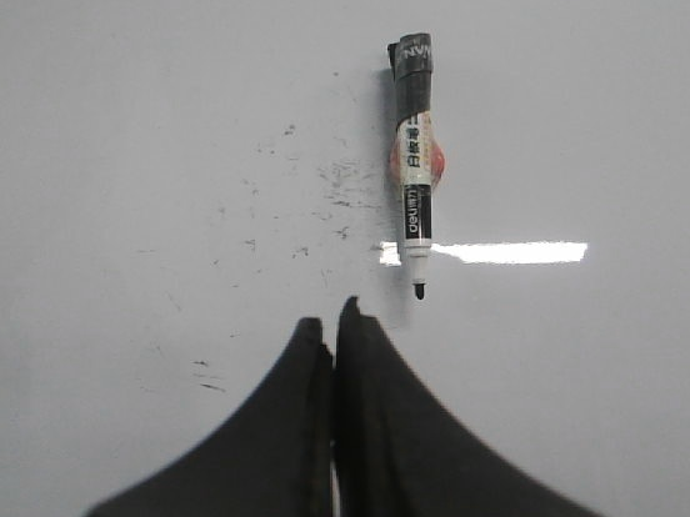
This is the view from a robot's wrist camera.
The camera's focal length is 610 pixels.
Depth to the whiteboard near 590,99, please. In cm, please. 33.8 cm.
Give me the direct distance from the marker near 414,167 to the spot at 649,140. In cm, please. 13.6 cm.
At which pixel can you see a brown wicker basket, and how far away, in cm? Brown wicker basket not visible.
